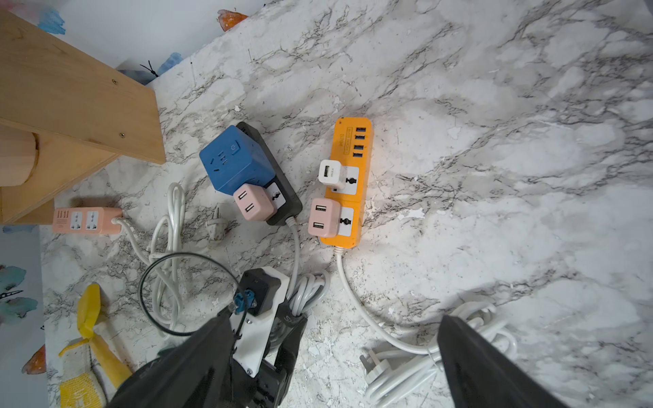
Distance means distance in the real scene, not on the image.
Q1. The point at column 422, row 215 is how far from the point at column 352, row 358?
A1. 20.1 cm.

Q2. Is the point at column 258, row 124 nearer the camera than the point at column 206, row 162, or is it the reverse?
A2. The point at column 206, row 162.

Q3. I'd like the distance from the camera to the point at column 241, row 66.
A3. 40.3 cm.

Q4. How far away from the viewer does the point at column 544, row 309 sit?
A4. 24.9 cm.

